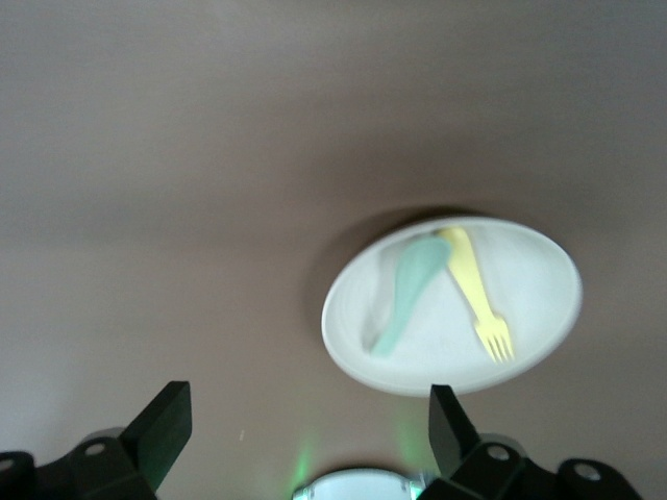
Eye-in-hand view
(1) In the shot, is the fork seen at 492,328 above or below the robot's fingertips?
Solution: In the shot, the fork seen at 492,328 is above the robot's fingertips.
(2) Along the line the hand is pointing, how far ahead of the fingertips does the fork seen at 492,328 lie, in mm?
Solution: 186 mm from the fingertips.
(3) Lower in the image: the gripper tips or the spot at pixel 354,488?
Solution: The spot at pixel 354,488 is lower in the image.
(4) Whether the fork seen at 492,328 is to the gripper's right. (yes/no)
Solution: yes
